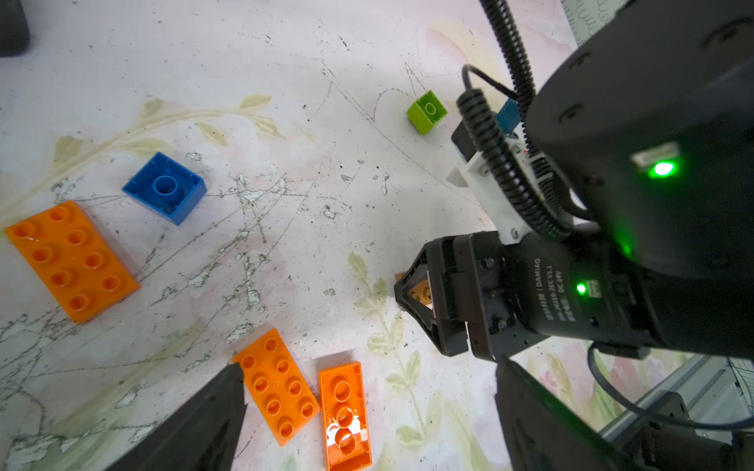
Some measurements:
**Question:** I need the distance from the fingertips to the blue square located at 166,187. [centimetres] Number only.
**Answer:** 17.8

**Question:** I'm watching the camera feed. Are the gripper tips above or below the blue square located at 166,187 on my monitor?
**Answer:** below

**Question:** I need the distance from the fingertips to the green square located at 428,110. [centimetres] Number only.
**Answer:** 27.3

